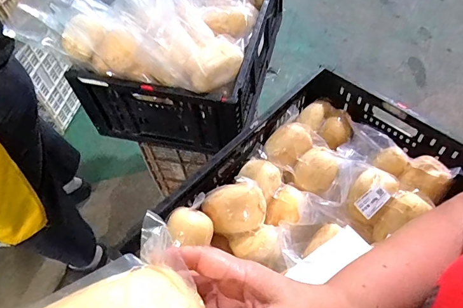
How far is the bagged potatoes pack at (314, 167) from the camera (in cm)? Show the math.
Edge pixels: (267, 140), (348, 194)
Real size ~ 20.0 cm
Size in pixels = sqrt((348 - 267)**2 + (194 - 140)**2) = 97 px
Focal length ~ 360 px
Distance = focal length * real size / size in pixels = 360 * 20.0 / 97 = 74.2 cm
